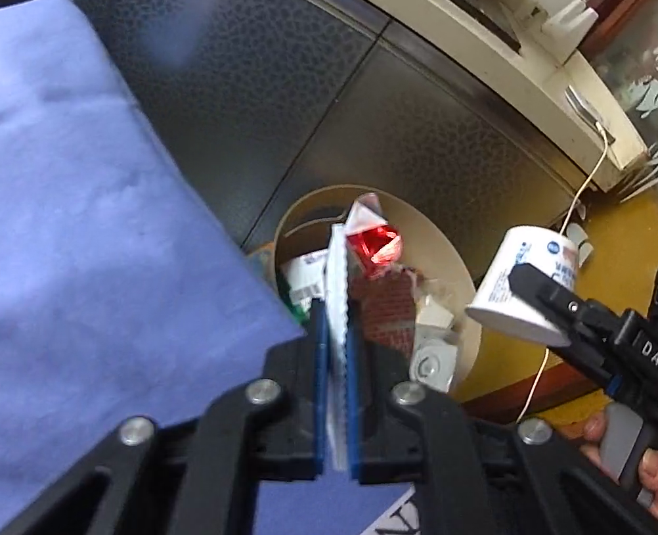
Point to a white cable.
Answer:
(589, 172)

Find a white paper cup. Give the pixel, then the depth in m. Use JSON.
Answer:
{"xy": [509, 302], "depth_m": 0.209}

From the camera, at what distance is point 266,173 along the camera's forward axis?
619mm

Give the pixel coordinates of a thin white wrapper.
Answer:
(341, 264)

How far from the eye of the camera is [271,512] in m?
0.181

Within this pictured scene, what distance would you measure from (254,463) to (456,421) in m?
0.038

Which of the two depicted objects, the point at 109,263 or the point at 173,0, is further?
the point at 173,0

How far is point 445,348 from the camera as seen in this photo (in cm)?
28.4

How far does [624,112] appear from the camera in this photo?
1.626 ft

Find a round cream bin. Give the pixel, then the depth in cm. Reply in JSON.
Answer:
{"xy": [428, 250], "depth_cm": 42.0}

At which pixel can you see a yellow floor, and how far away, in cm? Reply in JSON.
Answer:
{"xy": [622, 251], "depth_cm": 43.6}

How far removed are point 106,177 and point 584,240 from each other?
57.6 cm

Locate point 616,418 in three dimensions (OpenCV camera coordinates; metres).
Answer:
(0.166, 0.095, 0.181)

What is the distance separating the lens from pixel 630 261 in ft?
1.366

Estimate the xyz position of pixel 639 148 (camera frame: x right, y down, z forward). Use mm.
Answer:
(413, -144, 403)

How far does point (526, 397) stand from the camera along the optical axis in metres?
0.450

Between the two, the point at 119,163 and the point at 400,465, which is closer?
the point at 400,465

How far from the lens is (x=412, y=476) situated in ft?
0.225

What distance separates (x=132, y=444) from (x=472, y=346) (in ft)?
1.112

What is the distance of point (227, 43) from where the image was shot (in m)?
0.460

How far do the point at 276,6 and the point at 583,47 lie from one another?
0.673 m

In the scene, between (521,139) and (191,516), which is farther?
(521,139)
